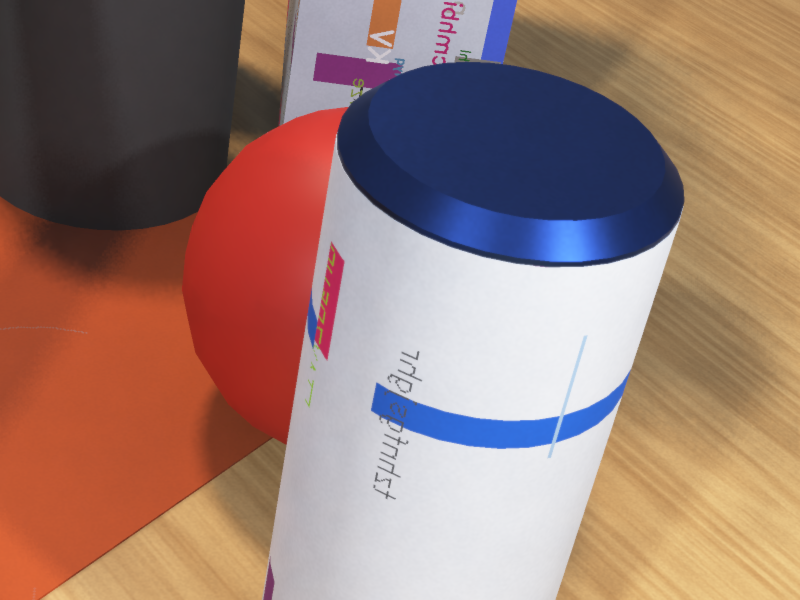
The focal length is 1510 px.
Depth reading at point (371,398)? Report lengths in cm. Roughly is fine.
23 cm

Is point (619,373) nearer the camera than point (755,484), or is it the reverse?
point (619,373)

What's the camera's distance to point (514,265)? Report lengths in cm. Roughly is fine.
21 cm

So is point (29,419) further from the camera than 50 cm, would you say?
no

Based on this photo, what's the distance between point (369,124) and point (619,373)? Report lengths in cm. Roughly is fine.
5 cm

